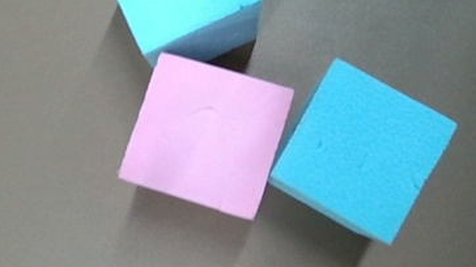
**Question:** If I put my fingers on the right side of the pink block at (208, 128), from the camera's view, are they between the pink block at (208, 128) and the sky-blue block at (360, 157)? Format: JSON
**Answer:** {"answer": "yes"}

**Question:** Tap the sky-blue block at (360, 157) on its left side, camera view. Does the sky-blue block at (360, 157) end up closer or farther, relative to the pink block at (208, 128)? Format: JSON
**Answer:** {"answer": "farther"}

